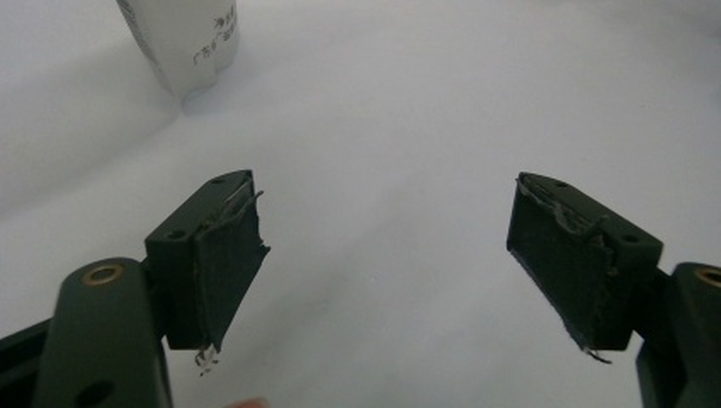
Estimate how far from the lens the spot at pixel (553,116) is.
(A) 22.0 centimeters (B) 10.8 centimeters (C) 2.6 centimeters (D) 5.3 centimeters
A

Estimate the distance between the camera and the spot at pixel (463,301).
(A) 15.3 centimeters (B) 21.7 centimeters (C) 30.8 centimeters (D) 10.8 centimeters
A

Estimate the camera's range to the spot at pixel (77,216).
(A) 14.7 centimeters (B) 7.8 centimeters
A

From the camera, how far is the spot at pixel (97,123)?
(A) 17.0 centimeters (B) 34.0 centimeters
A

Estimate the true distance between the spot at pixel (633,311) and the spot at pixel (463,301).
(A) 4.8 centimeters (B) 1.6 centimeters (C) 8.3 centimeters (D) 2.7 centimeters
C

